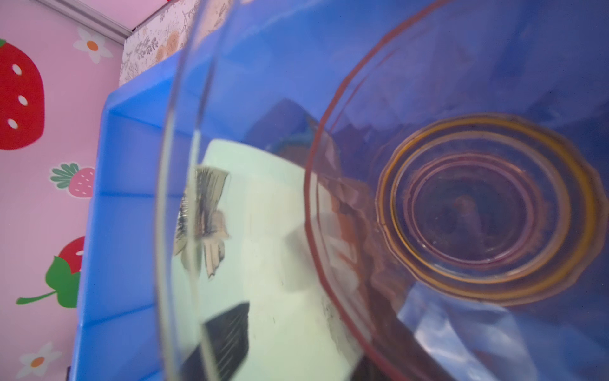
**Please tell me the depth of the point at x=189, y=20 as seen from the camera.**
31.3 cm

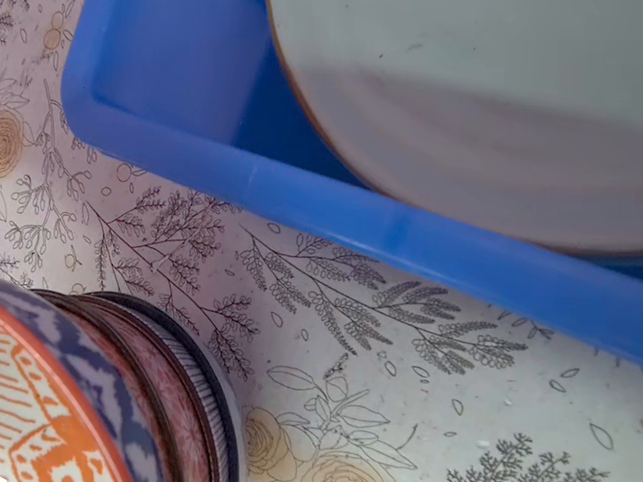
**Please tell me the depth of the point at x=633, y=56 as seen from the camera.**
17.6 cm

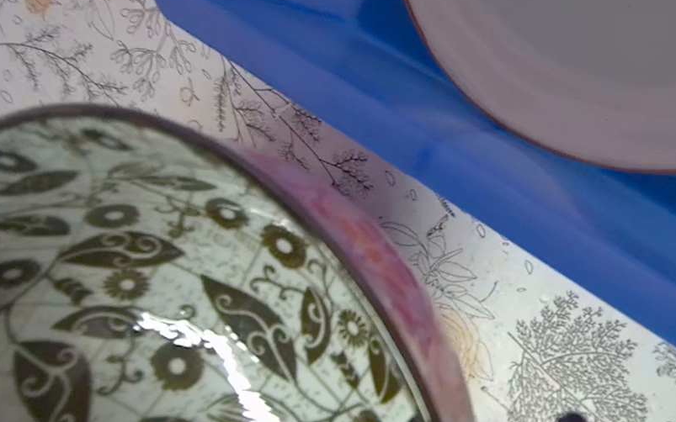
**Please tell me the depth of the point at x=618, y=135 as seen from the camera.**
16.4 cm

